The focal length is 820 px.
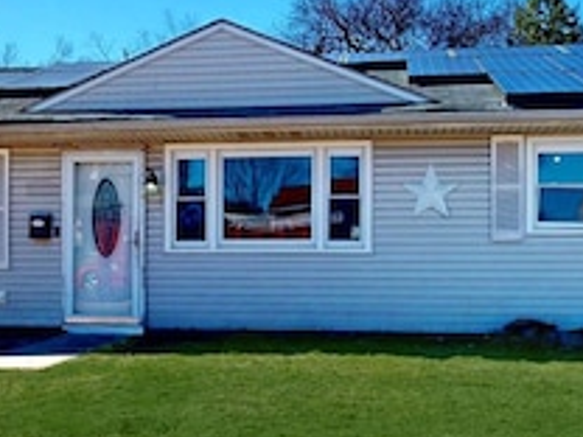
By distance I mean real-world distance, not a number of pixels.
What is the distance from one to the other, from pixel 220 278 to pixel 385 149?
266cm

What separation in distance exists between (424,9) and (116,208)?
2447cm

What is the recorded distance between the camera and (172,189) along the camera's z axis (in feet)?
34.6

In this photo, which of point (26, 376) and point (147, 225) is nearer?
point (26, 376)

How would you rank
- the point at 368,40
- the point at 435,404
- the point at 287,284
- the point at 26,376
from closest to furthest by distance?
the point at 435,404, the point at 26,376, the point at 287,284, the point at 368,40

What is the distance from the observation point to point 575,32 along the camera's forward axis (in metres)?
27.5

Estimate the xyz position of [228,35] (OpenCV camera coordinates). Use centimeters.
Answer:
(-87, -243, 1100)

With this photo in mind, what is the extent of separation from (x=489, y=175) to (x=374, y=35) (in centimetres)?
2363

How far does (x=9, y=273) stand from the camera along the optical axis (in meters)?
10.7

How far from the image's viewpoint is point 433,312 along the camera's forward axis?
1018cm

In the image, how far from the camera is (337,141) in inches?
406

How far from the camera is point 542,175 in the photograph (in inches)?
398

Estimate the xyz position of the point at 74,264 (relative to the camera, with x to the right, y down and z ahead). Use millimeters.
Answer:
(-2902, 621, 10670)

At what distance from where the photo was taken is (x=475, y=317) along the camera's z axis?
33.2 ft

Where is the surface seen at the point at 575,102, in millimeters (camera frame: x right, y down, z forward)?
(3303, -1347, 9863)

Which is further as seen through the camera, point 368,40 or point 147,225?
point 368,40

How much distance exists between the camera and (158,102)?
1095 cm

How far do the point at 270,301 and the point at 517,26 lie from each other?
21433 millimetres

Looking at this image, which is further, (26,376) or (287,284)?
(287,284)

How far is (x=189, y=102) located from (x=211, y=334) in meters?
3.12

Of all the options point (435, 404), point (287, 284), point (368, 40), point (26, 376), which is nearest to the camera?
point (435, 404)

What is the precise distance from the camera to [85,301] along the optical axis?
10.6 meters

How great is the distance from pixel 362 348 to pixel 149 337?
8.95 feet
